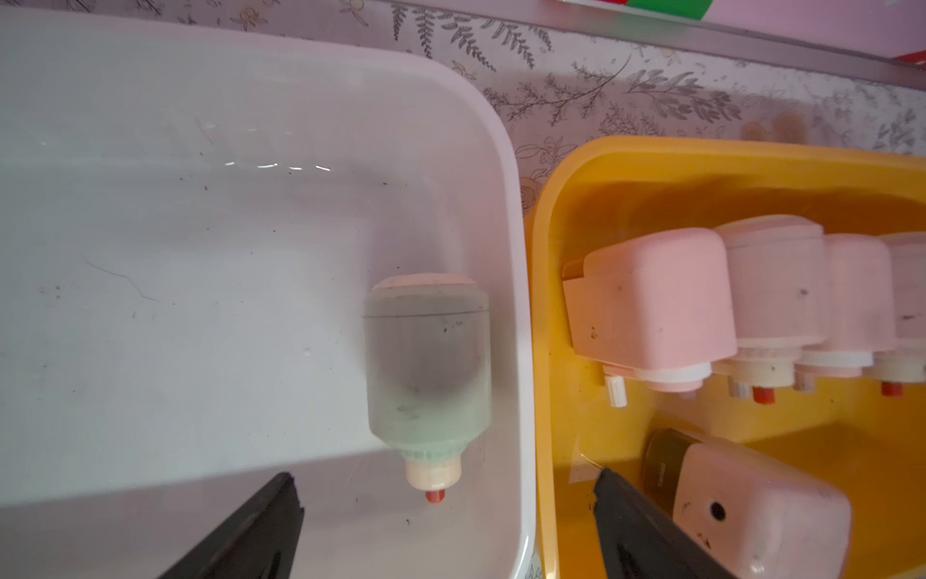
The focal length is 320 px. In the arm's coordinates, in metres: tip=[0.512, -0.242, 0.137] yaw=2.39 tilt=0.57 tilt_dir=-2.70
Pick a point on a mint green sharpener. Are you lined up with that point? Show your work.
Mint green sharpener: pixel (428, 371)
Where the gripper would land: (436, 448)
Error right in the picture ~ -0.003 m
Error up in the picture ~ 0.027 m
Picture right, in the arm's axes = (cos(yaw), sin(yaw)) = (cos(2.39), sin(2.39)) = (-0.731, 0.683)
Picture up, in the arm's axes = (-sin(yaw), cos(yaw)) = (-0.683, -0.731)
Move = error right * picture right + error up * picture up = -0.003 * (-0.731, 0.683) + 0.027 * (-0.683, -0.731) = (-0.016, -0.022) m
New position = tip + move = (0.512, -0.242) + (-0.016, -0.022) = (0.496, -0.264) m
Length of the move = sqrt((-0.016)**2 + (-0.022)**2) = 0.027 m
Lined up (within 0.02 m)? 0.027 >= 0.02, so no
